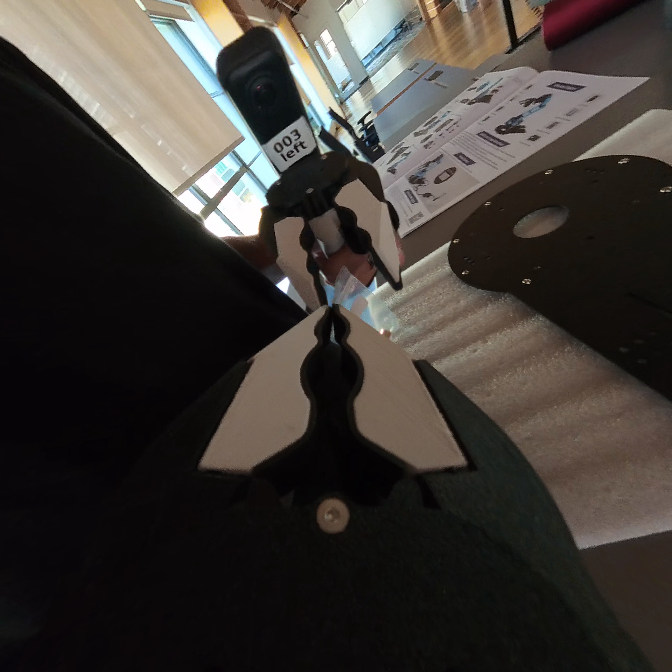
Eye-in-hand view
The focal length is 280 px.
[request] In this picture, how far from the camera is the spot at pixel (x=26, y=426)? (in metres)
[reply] around 0.114 m
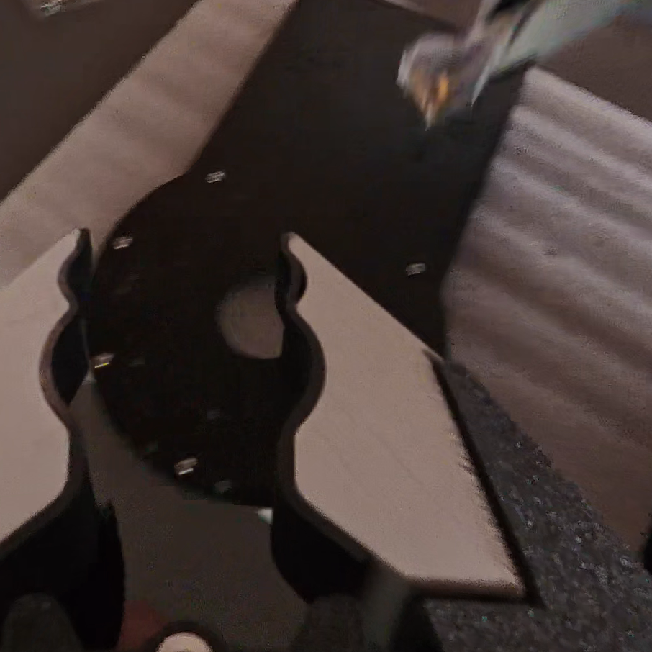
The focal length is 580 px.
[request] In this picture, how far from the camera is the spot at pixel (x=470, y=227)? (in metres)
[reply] around 0.303 m
